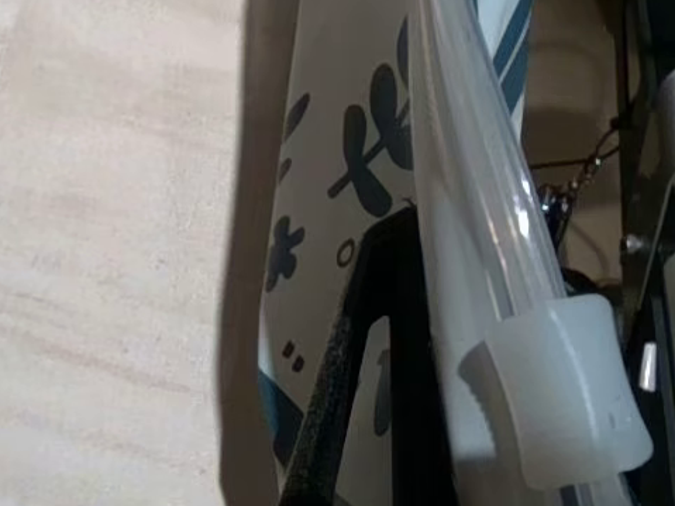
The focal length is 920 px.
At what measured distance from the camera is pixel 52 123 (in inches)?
9.37

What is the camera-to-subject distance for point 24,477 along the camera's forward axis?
20.1 centimetres

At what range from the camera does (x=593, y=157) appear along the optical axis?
48.8cm

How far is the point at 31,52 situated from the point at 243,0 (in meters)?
0.062

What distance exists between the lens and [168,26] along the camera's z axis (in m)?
0.259

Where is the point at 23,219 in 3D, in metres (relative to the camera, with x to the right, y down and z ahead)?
(-0.077, -0.008, 0.225)

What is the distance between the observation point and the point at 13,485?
0.200m

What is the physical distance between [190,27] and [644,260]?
255 mm

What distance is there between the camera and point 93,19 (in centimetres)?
25.5

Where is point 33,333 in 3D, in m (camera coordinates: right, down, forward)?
(-0.071, 0.019, 0.214)

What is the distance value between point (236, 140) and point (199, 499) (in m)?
0.096

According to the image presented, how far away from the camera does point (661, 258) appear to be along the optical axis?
1.352ft

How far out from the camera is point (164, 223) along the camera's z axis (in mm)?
234

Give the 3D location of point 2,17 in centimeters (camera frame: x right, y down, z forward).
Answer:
(-9.0, -6.3, 24.8)

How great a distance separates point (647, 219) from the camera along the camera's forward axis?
42.5 cm
